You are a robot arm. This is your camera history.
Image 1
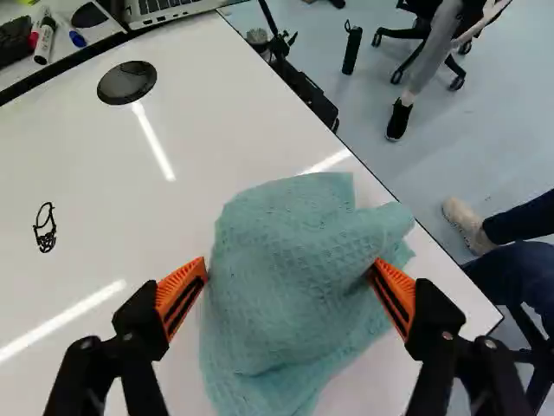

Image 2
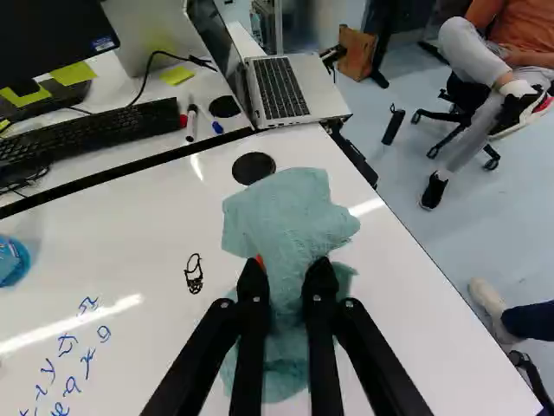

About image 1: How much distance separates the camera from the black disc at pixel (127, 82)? 0.299 m
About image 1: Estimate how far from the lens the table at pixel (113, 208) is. 0.235 m
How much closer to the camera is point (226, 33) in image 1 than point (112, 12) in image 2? 0.118 m
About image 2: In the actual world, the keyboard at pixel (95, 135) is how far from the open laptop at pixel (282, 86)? 0.440 m
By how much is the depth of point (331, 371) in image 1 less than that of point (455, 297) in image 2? 0.125 m
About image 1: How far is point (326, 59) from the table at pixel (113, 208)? 1.671 m
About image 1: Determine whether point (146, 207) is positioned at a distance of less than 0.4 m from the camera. Yes
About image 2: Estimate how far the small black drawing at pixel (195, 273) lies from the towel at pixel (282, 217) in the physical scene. 0.247 m
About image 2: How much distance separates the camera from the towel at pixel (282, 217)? 0.137 m
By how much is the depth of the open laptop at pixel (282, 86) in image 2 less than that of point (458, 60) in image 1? 0.876 m
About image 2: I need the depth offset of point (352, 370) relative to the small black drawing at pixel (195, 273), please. -0.063 m
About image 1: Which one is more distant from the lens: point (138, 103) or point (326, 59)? Point (326, 59)
